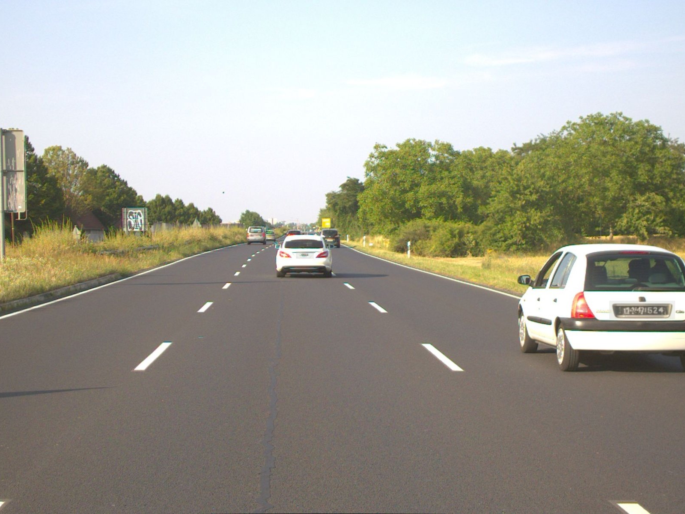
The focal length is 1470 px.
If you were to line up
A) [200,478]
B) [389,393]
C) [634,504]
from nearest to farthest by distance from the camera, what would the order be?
[634,504]
[200,478]
[389,393]

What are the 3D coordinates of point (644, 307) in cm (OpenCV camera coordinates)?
(309, 51, 1506)

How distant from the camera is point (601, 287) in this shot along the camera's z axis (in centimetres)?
1540

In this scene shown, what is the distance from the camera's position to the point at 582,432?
11.3 m

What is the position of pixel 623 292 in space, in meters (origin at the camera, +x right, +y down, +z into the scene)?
(2.89, 0.36, 15.13)

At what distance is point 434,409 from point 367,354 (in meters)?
5.70

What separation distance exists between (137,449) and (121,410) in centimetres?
233

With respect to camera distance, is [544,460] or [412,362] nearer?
[544,460]

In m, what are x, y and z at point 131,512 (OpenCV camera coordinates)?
(-1.17, 1.40, 8.10)

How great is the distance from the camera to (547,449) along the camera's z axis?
10512 millimetres

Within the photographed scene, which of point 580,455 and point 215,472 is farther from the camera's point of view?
point 580,455

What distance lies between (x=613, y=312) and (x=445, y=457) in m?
5.50

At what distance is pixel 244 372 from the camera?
52.9 ft

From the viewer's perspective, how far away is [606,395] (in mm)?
14257

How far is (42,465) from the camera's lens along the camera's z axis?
976 cm

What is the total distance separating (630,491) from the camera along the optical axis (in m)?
8.87

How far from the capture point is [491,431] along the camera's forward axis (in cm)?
1152

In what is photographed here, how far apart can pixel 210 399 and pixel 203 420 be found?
147 centimetres

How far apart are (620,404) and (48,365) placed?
6977mm

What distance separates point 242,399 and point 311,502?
5299 mm

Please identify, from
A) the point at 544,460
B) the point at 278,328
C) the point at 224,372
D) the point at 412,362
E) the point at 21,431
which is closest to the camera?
the point at 544,460

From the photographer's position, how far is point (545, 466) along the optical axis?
9769 mm

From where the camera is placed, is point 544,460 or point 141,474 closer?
point 141,474
